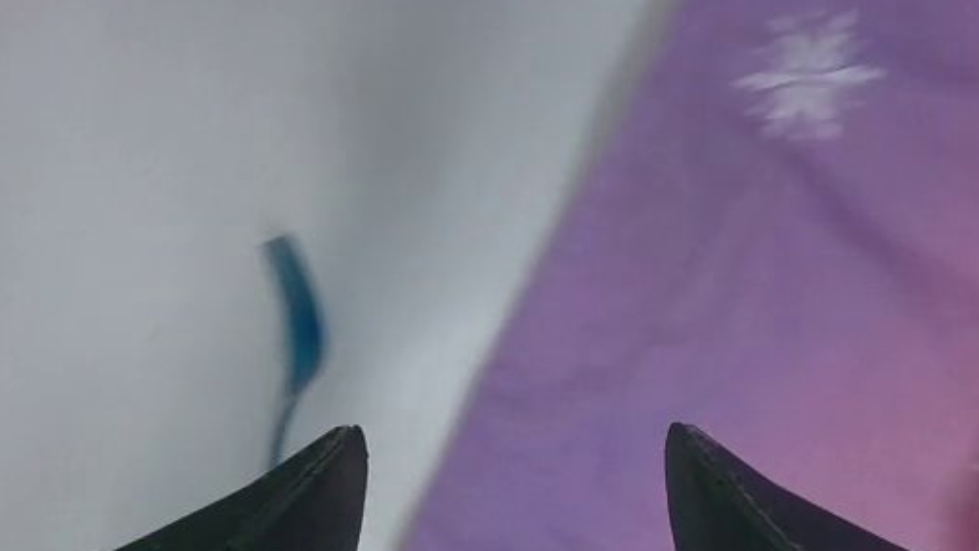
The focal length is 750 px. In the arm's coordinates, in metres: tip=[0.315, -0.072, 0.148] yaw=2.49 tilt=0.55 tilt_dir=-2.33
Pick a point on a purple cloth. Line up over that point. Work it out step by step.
Purple cloth: at (828, 253)
Where the gripper would land: (493, 287)
Error right in the picture ≈ 0.124 m
Error up in the picture ≈ 0.010 m
Picture right, in the arm's axes = (cos(yaw), sin(yaw)) = (cos(2.49), sin(2.49)) = (-0.795, 0.606)
Picture up, in the arm's axes = (-sin(yaw), cos(yaw)) = (-0.606, -0.795)
Move = error right * picture right + error up * picture up = 0.124 * (-0.795, 0.606) + 0.010 * (-0.606, -0.795) = (-0.105, 0.067) m
Goal = tip + move = (0.315, -0.072) + (-0.105, 0.067) = (0.210, -0.005) m
Length of the move = sqrt((-0.105)^2 + 0.067^2) = 0.125 m
Lined up already (within 0.02 m)? 0.125 >= 0.02, so no
